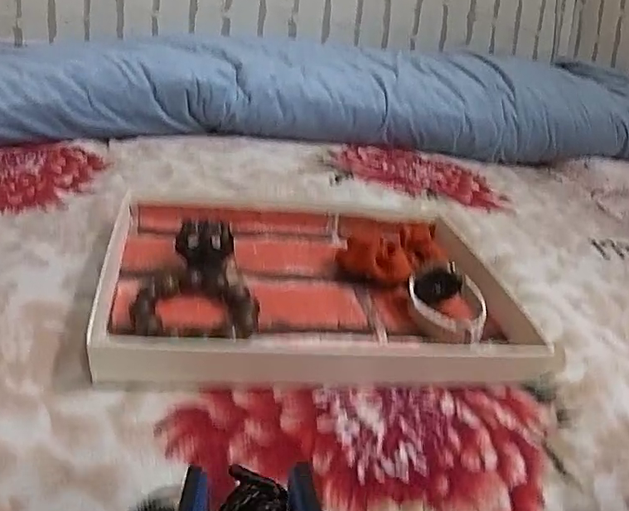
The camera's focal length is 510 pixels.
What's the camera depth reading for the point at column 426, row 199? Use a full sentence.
Relative to the camera, the point at column 426, row 199 sits at a depth of 0.667 metres.
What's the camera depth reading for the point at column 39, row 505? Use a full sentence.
Relative to the camera, the point at column 39, row 505 sits at a depth of 0.206 metres.
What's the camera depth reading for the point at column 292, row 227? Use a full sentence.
Relative to the camera, the point at column 292, row 227 sits at a depth of 0.527 metres.
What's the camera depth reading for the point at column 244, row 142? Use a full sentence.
Relative to the camera, the point at column 244, row 142 sits at a depth of 0.807 metres.
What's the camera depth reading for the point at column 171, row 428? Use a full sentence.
Relative to the camera, the point at column 171, row 428 sits at a depth of 0.270 metres.
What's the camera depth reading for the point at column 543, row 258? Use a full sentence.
Relative to the camera, the point at column 543, row 258 sits at a depth of 0.575 metres.
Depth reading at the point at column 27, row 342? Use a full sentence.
The image puts the point at column 27, row 342 at a depth of 0.311 metres.
